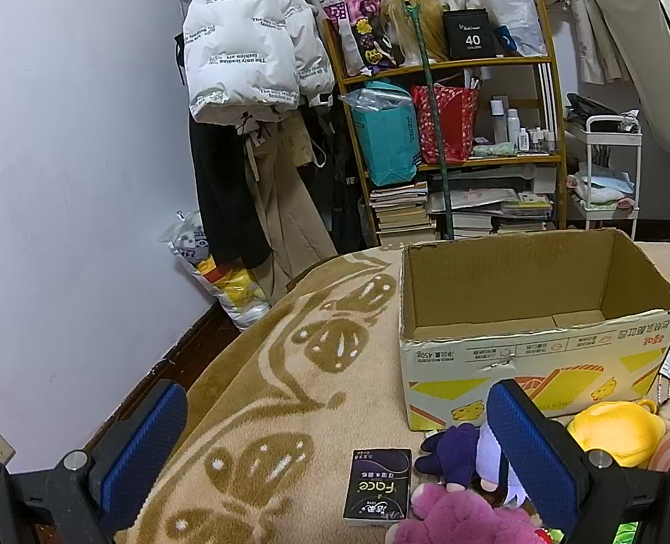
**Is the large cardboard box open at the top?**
Yes, the top of the cardboard box is open.

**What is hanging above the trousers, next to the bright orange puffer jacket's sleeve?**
The puffer jacket is white, not orange.

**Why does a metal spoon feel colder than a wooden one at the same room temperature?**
Metal conducts heat away from your hand faster than wood does.

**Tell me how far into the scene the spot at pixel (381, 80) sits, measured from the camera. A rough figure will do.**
approximately 100 centimetres

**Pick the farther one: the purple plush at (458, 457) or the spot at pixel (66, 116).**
the spot at pixel (66, 116)

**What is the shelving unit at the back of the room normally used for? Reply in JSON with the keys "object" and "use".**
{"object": "shelving unit", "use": "storing and displaying items"}

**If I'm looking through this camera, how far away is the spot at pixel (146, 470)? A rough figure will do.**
approximately 7 centimetres

